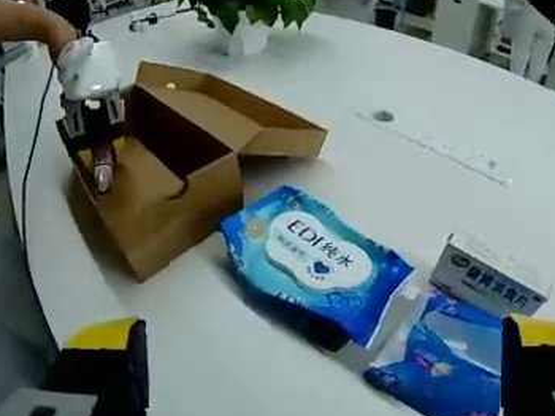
Query: Quick one: depth of the smaller blue pouch seen at (449, 358), in centimeters?
Result: 20.7 cm
Query: distance from camera to the point at (80, 248), in centimeters?
Result: 37.1 cm
Query: What's the straight distance from the smaller blue pouch seen at (449, 358) over to the open cardboard shoe box seen at (172, 175), in centimeters?
Result: 40.5 cm
Query: Determine whether the open cardboard shoe box seen at (172, 175) or the blue wipes pack seen at (313, 254) is closer to the camera.
Result: the blue wipes pack
